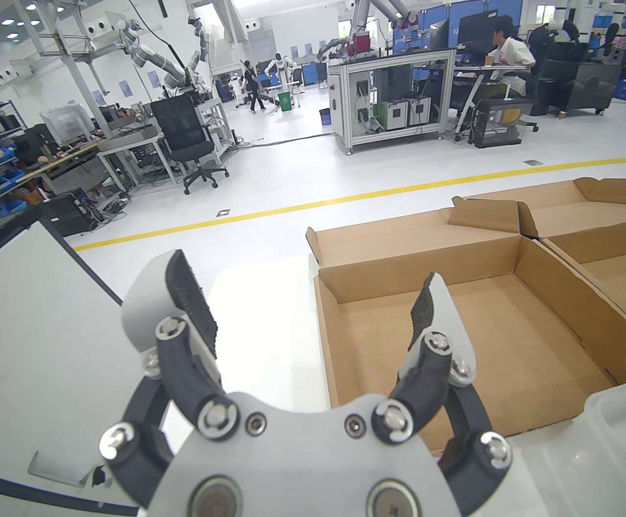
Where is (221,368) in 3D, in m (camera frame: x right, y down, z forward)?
(-0.118, 0.152, 0.327)

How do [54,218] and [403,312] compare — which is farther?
[54,218]

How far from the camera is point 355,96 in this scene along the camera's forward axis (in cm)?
259.6

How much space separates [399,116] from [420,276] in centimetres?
303.3

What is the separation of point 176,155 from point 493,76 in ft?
12.208

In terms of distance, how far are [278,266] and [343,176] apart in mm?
2220

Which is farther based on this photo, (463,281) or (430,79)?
(430,79)

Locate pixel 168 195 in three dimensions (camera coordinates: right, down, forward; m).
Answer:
(-1.745, -0.857, 2.947)

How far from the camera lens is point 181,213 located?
246.9 centimetres

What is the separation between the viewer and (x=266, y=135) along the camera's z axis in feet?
13.743

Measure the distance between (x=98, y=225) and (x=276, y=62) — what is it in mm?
5527

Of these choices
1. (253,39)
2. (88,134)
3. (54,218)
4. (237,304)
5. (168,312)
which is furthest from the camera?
(253,39)

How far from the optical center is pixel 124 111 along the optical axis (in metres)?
3.535

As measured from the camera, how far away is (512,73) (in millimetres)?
2543

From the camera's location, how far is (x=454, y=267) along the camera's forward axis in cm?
35.3

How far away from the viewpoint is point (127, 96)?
12.355 ft

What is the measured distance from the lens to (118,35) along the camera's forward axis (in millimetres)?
2710

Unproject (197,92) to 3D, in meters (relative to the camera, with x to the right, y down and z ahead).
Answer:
(-1.429, -2.253, 2.991)

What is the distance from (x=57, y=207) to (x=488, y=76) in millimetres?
5042

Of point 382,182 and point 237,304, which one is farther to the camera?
point 382,182

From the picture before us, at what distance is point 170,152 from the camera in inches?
107.23

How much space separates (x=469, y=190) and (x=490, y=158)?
0.753m

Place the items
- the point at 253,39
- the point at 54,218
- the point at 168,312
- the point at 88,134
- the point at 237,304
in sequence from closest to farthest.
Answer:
1. the point at 168,312
2. the point at 237,304
3. the point at 54,218
4. the point at 88,134
5. the point at 253,39
